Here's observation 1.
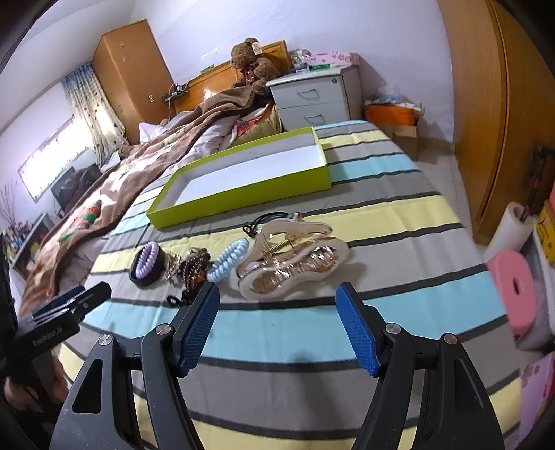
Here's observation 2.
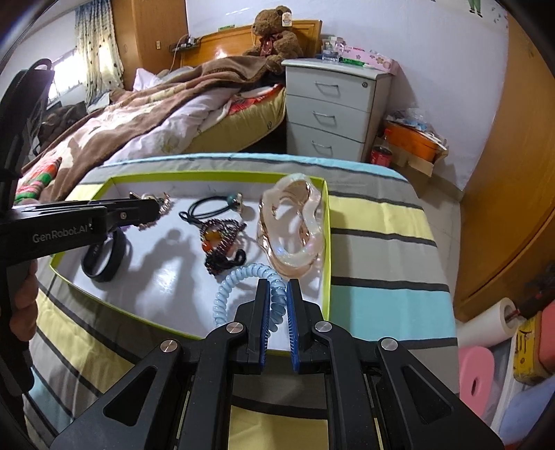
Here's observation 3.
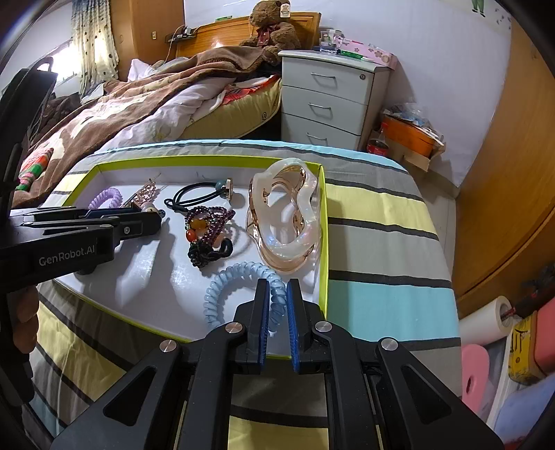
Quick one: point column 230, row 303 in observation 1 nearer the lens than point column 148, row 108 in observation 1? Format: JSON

{"result": true}

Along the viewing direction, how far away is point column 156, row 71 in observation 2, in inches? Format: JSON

{"result_in": 51.5}

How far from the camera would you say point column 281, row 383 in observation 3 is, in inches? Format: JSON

{"result_in": 4.1}

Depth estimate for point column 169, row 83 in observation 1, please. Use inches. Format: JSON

{"result_in": 67.5}

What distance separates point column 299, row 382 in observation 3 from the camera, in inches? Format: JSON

{"result_in": 4.1}

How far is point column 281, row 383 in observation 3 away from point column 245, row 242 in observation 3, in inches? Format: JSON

{"result_in": 4.1}

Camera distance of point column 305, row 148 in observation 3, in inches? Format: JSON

{"result_in": 9.8}

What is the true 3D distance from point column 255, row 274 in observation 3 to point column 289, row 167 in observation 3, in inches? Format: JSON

{"result_in": 3.5}

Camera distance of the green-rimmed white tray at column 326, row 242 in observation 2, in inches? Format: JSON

{"result_in": 5.9}

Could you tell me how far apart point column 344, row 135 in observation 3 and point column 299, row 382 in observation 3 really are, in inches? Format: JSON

{"result_in": 35.3}

